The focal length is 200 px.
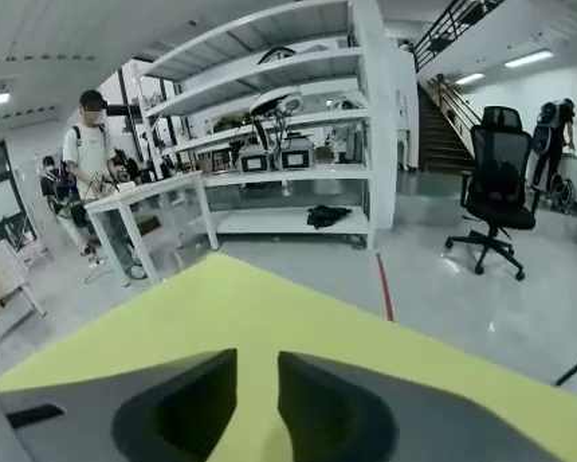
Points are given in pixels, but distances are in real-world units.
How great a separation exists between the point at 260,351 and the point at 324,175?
149.1 centimetres

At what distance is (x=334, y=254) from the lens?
1.605 meters

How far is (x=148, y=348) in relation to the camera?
0.516ft

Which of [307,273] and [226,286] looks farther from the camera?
[307,273]

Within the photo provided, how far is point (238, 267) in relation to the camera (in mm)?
292

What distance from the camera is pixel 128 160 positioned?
386.5cm

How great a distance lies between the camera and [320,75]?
1.626 meters

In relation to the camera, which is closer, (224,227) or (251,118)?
(251,118)

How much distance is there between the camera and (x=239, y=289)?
244 mm

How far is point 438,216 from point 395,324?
2.293 m

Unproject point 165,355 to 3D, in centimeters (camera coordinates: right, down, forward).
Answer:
(-11.8, 12.0, 15.3)

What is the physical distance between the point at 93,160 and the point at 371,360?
2.166 metres

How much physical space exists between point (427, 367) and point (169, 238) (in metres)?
2.725

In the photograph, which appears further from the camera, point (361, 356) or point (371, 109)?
point (371, 109)

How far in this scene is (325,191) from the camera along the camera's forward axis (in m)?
2.302

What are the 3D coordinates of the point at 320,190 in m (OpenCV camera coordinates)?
(0.362, -0.470, 2.335)

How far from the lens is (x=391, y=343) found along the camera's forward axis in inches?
6.19
